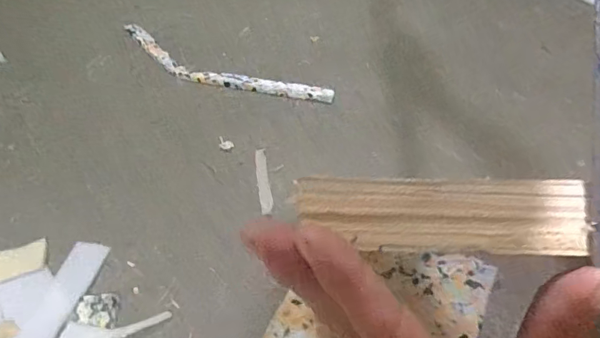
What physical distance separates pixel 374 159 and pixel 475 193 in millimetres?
598

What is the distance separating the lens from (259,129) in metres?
0.799

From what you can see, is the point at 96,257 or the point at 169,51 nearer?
the point at 96,257

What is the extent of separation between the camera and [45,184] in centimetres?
74.6

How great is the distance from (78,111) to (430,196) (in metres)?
0.821

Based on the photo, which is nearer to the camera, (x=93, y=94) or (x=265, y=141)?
(x=265, y=141)

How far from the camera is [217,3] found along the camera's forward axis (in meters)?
1.054

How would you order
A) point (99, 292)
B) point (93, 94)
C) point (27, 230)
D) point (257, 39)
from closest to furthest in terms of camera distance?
point (99, 292) → point (27, 230) → point (93, 94) → point (257, 39)

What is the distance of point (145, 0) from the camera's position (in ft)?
3.545

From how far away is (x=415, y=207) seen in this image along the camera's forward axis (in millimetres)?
169

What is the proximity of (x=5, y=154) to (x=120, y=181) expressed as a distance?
21.4cm

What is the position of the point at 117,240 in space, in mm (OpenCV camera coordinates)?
(-265, 103, 668)

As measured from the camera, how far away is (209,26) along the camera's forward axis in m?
1.002

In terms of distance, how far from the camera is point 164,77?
885mm

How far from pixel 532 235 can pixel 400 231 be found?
1.88 inches

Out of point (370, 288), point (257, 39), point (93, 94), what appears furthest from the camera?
point (257, 39)

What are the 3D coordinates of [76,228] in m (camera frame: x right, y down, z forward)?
(-0.331, 0.088, 0.682)

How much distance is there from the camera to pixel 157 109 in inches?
32.95

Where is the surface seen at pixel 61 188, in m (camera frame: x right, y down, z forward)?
(-0.384, 0.032, 0.742)

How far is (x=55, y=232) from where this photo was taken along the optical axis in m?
0.677

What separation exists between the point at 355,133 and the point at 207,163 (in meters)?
0.256

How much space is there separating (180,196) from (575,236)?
0.624 meters

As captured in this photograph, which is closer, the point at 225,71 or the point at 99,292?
the point at 99,292
